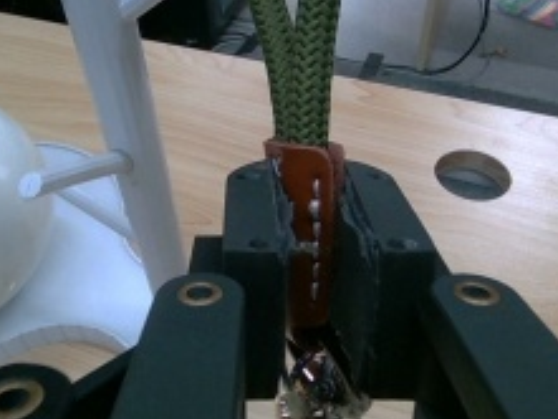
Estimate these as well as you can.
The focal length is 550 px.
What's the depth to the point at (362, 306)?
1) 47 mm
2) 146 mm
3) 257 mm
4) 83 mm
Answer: 4) 83 mm
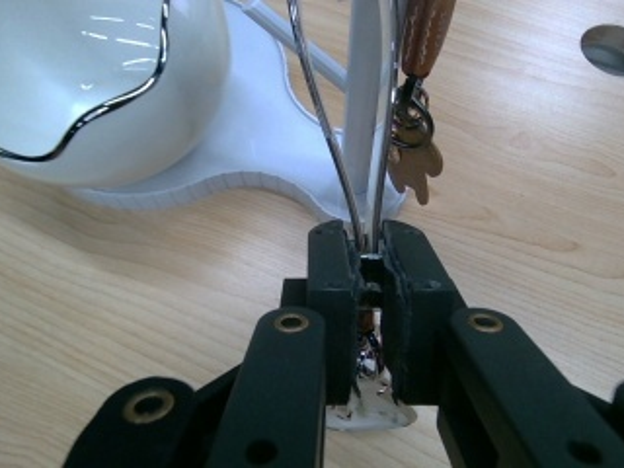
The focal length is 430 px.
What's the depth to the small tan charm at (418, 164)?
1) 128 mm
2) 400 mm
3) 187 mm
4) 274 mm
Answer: 3) 187 mm
